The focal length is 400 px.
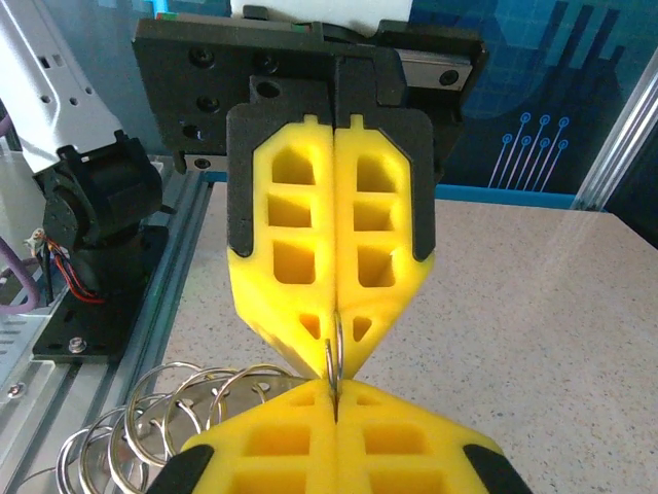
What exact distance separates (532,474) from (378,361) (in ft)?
0.493

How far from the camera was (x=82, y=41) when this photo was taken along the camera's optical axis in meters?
0.555

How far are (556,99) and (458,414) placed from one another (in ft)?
1.927

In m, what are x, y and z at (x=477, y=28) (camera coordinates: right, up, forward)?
(0.223, 0.337, 0.604)

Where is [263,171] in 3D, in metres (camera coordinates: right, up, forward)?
(-0.016, 0.019, 0.095)

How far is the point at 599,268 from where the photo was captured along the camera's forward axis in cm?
57.2

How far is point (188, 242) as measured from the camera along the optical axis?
49.6cm

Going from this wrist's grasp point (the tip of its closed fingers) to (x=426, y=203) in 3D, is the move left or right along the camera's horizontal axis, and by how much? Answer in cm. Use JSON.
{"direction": "right", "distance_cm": 2.3}

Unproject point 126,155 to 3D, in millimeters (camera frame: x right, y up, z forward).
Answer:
(-173, 81, 340)

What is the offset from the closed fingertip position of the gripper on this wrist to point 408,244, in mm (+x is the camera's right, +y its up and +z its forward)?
(18, 36, 6)

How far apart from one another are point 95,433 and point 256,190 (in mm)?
289

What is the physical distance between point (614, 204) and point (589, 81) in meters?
0.237

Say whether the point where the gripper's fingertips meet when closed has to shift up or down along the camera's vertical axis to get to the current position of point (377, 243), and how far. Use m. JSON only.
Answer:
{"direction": "up", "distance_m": 0.036}

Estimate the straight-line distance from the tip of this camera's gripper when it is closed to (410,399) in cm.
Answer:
28.7

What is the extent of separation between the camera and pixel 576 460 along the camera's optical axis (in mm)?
328

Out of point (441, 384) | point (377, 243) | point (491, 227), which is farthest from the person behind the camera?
point (491, 227)

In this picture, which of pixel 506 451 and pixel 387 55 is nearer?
pixel 387 55

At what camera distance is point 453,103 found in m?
0.139

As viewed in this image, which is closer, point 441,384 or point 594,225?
point 441,384

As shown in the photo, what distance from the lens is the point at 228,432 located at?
6.7 centimetres

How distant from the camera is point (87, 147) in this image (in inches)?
12.42

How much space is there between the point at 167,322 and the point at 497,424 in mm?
316

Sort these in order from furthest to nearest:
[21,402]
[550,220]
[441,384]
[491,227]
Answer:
1. [550,220]
2. [491,227]
3. [441,384]
4. [21,402]

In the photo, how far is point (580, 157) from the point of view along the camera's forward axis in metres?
0.751

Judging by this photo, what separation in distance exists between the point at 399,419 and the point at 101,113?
35.6 cm

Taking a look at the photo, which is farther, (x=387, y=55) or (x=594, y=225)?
(x=594, y=225)

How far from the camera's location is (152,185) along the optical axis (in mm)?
356
